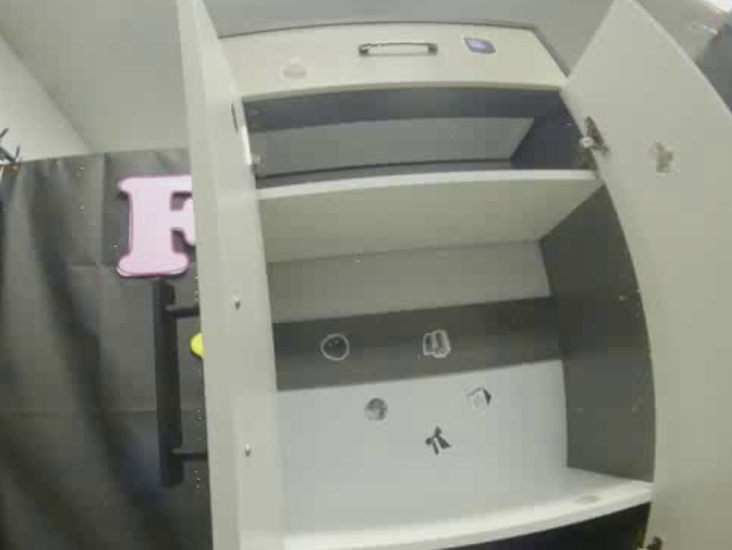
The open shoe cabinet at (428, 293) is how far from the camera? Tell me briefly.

Along the camera's viewing axis, the open shoe cabinet at (428, 293) is 0.827 meters out.

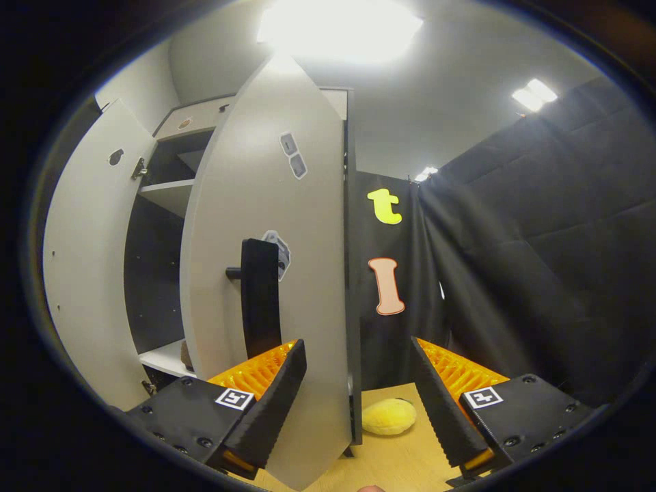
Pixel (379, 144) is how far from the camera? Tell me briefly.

Along the camera's viewing axis, pixel (379, 144) is 1.323 meters out.

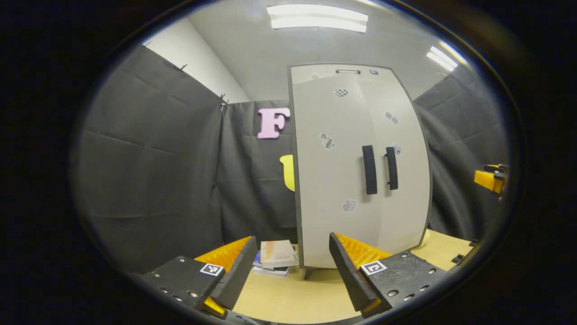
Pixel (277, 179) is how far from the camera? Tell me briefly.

Along the camera's viewing axis, pixel (277, 179) is 1.184 meters out.

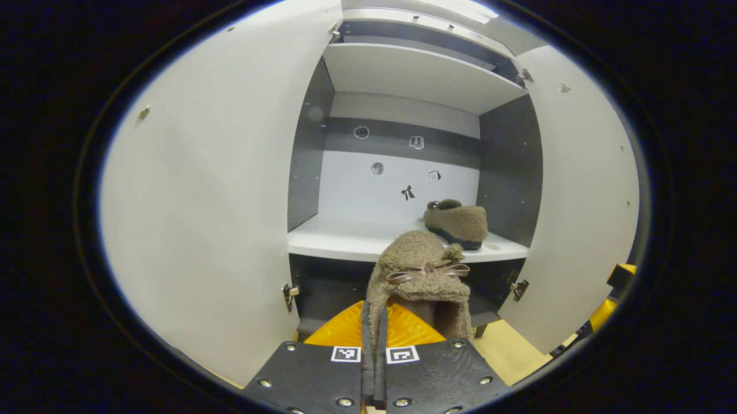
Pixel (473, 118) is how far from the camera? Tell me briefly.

Along the camera's viewing axis, pixel (473, 118) is 0.570 meters out.

